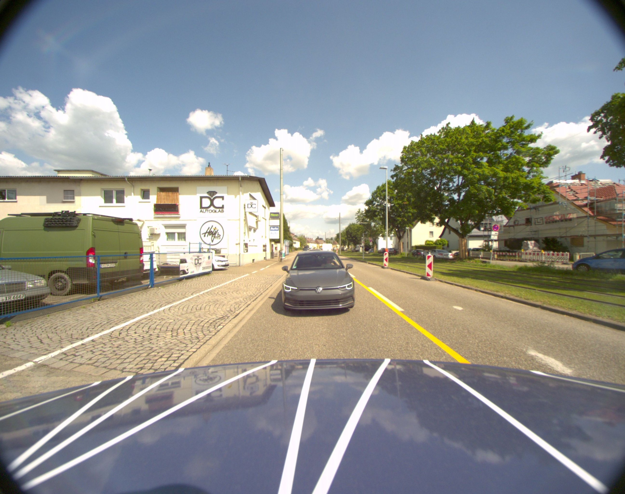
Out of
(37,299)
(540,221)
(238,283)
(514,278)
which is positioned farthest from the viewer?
(540,221)

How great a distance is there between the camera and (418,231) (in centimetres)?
5974

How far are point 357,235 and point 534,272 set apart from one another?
6567 centimetres

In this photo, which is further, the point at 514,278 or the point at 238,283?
the point at 514,278

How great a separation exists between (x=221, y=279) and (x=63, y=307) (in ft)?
20.4

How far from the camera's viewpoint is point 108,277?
6371mm

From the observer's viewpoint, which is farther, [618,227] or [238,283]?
[618,227]

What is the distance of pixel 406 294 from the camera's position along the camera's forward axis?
7.54 metres

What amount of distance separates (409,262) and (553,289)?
15565 mm

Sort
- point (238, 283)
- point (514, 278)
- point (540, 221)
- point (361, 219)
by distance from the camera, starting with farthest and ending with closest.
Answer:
point (361, 219), point (540, 221), point (514, 278), point (238, 283)

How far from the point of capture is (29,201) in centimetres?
1796

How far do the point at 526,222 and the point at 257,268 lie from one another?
1437 inches

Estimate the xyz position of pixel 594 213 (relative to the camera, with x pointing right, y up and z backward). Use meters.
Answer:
(29.86, 3.83, -23.32)

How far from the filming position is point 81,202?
58.7ft

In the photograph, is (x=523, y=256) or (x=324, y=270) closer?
(x=324, y=270)

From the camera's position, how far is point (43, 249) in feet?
21.7

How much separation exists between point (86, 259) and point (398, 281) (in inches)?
464

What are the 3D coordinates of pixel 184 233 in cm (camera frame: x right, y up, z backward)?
(-1066, 130, -1815)

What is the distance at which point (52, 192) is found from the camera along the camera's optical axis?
1961 cm

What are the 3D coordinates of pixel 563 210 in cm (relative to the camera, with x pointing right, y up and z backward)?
(2924, 454, -2566)

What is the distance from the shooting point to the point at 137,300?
6.81 m

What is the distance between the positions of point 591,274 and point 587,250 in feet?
61.8

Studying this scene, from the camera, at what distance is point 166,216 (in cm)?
1775
